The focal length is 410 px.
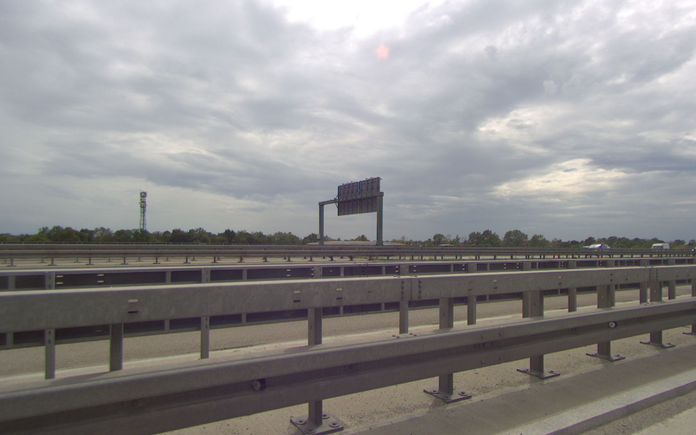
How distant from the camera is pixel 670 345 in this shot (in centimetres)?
562

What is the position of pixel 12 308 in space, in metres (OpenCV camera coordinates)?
(-6.50, 1.69, 7.74)

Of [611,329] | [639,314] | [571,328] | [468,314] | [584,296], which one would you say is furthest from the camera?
[584,296]

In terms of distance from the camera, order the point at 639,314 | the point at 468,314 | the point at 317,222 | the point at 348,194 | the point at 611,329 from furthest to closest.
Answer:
the point at 317,222, the point at 348,194, the point at 468,314, the point at 639,314, the point at 611,329

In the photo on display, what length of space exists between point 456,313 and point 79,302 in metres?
7.81

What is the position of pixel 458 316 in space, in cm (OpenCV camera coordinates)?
(213, 184, 805)

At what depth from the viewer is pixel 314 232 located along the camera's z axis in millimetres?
61825

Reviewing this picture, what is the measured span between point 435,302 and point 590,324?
1905 mm

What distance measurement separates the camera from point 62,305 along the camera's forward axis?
314 inches

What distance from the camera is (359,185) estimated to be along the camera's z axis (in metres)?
54.5

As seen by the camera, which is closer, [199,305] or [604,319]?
[604,319]

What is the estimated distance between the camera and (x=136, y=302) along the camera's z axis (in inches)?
339

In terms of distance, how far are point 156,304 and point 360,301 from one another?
6.84m

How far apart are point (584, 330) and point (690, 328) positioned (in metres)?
3.76

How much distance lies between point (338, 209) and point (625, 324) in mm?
54074

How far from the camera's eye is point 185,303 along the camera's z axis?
8.57 m

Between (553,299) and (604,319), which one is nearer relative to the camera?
(604,319)

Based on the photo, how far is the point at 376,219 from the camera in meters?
49.7

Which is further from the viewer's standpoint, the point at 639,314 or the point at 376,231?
the point at 376,231

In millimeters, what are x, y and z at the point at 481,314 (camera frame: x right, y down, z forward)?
(2652, 1853, 8289)

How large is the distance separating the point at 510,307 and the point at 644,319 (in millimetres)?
4464

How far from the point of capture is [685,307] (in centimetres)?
559

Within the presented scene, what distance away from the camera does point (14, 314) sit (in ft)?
23.5
